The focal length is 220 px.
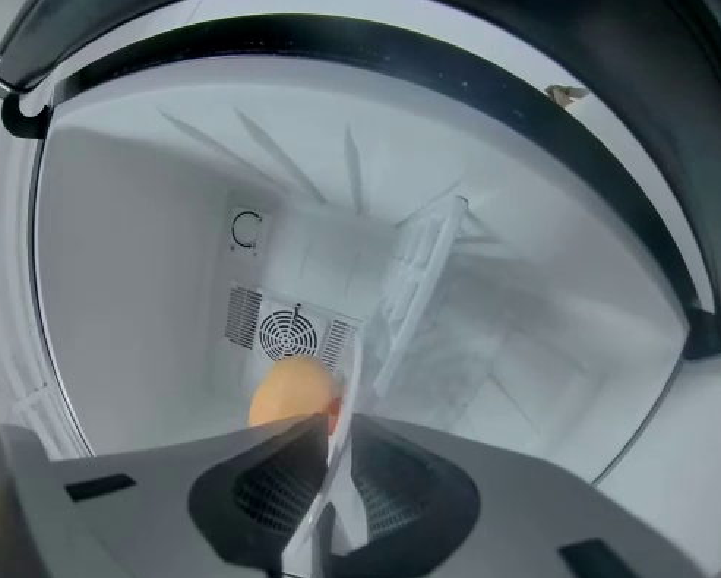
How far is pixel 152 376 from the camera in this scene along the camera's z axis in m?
0.191

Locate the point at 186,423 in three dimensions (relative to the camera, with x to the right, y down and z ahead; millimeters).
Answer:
(-261, 202, 241)

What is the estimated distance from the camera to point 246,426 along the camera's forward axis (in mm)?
292

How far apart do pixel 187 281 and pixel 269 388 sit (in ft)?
0.634

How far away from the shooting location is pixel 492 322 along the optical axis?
0.268 m

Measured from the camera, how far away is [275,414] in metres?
0.124

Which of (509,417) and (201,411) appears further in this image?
(201,411)

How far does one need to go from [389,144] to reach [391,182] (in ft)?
0.112

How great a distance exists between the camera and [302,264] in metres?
0.265

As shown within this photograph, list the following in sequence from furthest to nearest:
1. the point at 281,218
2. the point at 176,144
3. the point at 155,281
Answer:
the point at 281,218, the point at 155,281, the point at 176,144

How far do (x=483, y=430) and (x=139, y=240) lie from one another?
40.7cm

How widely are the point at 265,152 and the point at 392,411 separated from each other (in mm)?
342

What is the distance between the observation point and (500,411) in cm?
20.4

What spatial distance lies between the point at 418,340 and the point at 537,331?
13.9 centimetres

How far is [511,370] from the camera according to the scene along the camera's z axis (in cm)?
21.6

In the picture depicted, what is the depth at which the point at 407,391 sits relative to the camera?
0.977 feet

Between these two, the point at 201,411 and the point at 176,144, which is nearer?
the point at 176,144

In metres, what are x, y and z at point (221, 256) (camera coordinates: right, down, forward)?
(-0.184, -0.046, 0.262)

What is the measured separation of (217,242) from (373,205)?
214 millimetres

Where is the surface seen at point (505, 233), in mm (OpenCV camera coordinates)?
(75, -29, 105)

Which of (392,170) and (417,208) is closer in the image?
(392,170)

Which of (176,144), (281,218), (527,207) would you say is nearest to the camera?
(527,207)

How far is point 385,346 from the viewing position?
0.123m
